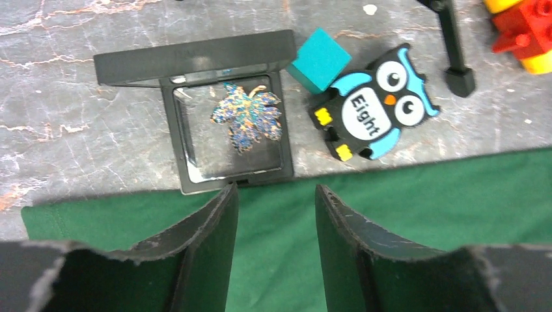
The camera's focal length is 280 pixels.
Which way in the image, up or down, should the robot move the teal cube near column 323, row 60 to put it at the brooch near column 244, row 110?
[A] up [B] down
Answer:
B
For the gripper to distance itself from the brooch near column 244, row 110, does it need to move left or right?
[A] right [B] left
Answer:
A
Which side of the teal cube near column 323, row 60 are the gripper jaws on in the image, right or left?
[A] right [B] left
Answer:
B
